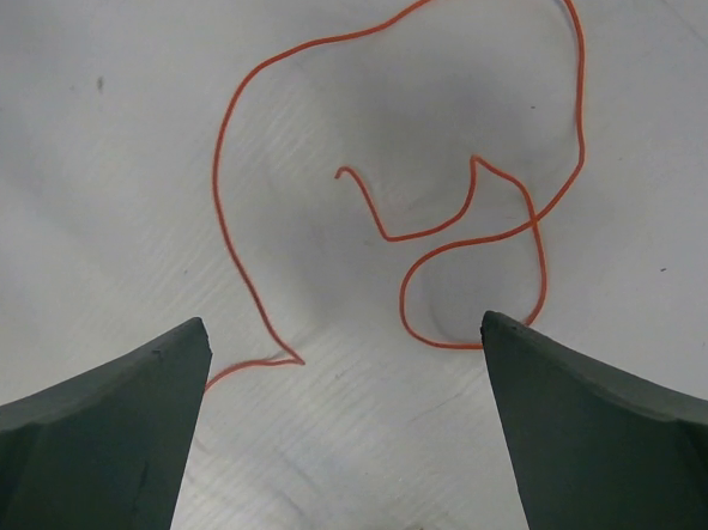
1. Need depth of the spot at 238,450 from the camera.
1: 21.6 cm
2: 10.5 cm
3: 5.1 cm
1
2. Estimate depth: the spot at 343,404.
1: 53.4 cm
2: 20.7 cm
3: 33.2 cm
2
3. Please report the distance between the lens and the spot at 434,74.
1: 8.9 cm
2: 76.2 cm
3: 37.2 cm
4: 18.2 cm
4
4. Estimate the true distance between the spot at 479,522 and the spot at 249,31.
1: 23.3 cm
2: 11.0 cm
1
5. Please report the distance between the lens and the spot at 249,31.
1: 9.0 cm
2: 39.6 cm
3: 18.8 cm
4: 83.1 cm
3
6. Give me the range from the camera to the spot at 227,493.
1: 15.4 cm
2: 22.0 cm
2
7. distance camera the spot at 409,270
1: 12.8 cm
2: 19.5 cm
2
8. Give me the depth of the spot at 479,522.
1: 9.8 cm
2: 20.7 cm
2
